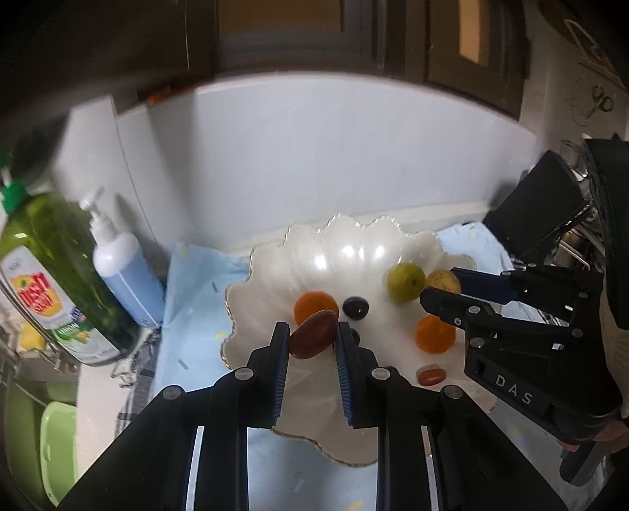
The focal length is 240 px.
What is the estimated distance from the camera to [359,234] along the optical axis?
312 mm

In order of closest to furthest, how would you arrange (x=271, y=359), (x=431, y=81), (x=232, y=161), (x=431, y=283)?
1. (x=271, y=359)
2. (x=431, y=283)
3. (x=232, y=161)
4. (x=431, y=81)

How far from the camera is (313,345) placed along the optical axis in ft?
0.378

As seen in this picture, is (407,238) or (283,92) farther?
(407,238)

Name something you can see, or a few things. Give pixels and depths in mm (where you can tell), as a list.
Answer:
- white-blue pump bottle [122, 267]: 187 mm
- small red fruit [431, 375]: 199 mm
- black knife block [547, 208]
- light blue cloth [197, 275]: 276 mm
- white scalloped bowl [271, 283]: 268 mm
- dark grape [355, 307]: 256 mm

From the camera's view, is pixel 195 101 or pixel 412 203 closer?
pixel 195 101

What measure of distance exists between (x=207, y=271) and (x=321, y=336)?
0.216 meters

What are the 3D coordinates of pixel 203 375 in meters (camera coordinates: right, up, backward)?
(-0.115, -0.115, -0.220)

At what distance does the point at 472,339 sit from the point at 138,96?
0.368 meters

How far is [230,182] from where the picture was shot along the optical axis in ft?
0.805

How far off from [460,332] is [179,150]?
360 millimetres

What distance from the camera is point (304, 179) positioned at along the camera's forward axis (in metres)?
0.274

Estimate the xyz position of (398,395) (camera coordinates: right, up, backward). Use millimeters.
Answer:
(27, -40, -64)

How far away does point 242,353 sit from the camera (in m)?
0.188

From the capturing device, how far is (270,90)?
0.620 ft

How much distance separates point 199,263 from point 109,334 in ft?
0.482

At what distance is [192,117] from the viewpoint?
18.2 centimetres

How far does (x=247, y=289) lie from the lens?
0.238m
